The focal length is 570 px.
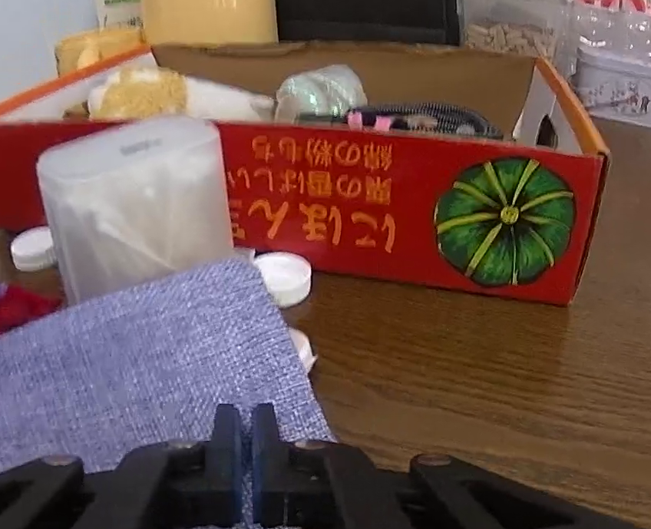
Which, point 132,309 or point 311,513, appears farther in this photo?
point 132,309

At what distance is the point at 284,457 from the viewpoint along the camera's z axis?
10.1 centimetres

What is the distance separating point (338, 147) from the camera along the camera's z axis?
22.6 centimetres

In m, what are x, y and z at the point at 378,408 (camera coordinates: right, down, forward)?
(0.019, 0.049, 0.192)

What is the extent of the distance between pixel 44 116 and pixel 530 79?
0.345 m

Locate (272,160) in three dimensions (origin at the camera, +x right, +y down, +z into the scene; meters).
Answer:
(-0.022, -0.044, 0.236)

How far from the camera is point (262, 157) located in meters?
0.237

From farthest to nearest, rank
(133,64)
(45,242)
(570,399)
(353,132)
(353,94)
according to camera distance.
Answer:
1. (133,64)
2. (353,94)
3. (45,242)
4. (353,132)
5. (570,399)

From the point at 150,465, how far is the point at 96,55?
49.0cm

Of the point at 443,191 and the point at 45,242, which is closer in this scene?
the point at 443,191

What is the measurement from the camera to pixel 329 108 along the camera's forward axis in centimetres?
36.1

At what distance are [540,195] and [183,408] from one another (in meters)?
0.155

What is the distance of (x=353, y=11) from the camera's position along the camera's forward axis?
578 millimetres

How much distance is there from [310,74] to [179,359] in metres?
0.255

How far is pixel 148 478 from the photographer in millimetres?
81

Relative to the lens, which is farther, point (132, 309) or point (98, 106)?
point (98, 106)

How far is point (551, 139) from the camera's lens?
304mm

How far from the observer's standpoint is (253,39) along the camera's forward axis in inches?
20.86

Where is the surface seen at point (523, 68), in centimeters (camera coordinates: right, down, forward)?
(15.1, -14.5, 39.4)

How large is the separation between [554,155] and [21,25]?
1.010 meters

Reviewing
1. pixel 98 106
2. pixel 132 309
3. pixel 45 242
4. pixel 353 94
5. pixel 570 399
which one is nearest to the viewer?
pixel 132 309

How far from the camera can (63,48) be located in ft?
1.644
